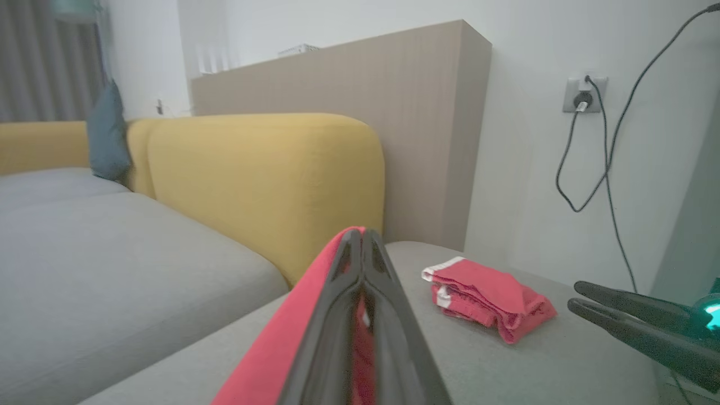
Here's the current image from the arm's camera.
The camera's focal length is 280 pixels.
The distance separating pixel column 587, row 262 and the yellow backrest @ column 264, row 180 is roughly 93.2cm.
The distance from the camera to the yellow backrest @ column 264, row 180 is 68.2cm.
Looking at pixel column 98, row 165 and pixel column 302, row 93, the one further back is pixel column 98, row 165.
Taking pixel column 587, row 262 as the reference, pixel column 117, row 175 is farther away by 64.6cm.
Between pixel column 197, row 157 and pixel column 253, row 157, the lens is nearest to pixel column 253, row 157.
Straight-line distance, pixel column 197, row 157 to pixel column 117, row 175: 92.1cm.
